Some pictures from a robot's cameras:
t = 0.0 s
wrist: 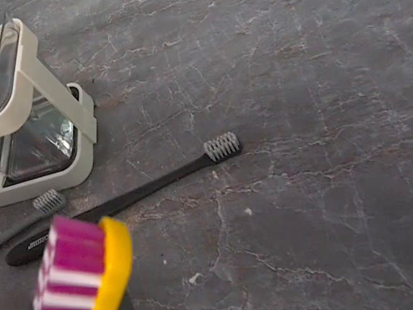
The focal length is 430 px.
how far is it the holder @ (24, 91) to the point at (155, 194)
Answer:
4.3 inches.
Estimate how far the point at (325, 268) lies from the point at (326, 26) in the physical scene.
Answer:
5.8 inches.
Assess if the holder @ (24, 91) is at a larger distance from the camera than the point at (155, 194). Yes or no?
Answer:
No.
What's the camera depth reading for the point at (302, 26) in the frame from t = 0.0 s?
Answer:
12.7 inches.
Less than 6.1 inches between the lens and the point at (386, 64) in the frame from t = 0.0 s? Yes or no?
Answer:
No.
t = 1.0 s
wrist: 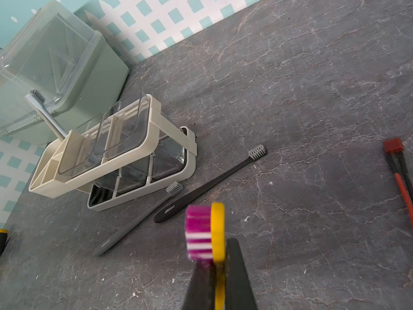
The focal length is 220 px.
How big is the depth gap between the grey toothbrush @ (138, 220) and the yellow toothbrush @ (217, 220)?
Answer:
9.8 inches.
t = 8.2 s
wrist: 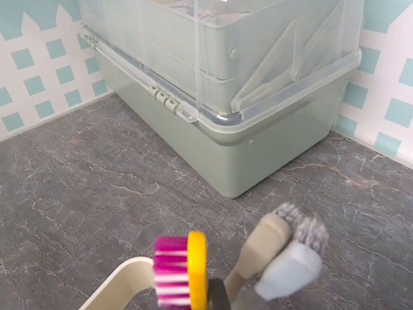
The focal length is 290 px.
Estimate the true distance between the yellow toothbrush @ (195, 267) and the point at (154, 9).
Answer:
12.1 inches.
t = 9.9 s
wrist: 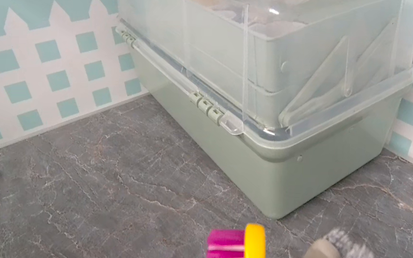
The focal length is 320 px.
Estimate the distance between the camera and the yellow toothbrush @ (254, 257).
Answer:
3.0 inches.
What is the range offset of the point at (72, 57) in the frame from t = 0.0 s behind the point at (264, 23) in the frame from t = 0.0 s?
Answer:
2.2 inches.
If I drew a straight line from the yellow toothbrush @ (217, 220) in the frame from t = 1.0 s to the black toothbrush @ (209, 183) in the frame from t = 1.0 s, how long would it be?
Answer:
8.1 inches.
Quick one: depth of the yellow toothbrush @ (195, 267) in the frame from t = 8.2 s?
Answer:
3.0 inches.
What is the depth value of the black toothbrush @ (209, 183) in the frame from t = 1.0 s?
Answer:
11.7 inches.
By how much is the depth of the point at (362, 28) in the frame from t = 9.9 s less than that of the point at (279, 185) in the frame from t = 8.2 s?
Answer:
4.9 inches.
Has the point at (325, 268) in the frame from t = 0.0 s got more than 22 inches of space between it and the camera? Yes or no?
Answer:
No.
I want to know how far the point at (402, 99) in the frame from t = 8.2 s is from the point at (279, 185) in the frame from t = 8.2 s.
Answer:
7.3 inches.
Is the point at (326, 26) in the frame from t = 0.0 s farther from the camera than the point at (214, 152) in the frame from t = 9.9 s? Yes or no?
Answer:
No.
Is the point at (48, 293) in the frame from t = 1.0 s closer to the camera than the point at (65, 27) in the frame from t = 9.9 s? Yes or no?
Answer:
Yes.
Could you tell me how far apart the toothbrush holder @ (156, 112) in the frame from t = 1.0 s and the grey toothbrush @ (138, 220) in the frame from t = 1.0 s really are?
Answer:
6.4 inches.
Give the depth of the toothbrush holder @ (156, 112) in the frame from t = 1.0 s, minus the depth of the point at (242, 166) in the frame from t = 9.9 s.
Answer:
-2.4 inches.
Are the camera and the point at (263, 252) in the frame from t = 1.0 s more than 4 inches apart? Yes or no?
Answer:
Yes.
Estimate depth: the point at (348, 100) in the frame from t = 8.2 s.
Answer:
17.2 inches.
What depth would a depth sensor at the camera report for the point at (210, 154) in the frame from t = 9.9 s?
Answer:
15.8 inches.
